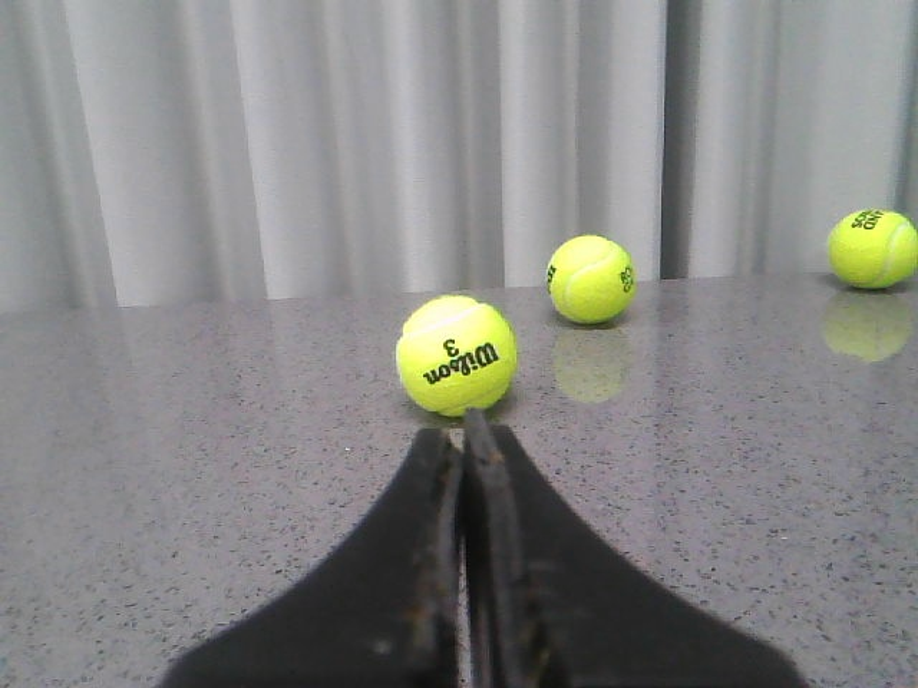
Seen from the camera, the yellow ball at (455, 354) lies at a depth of 37 cm.
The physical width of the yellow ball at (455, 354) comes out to 7 cm.
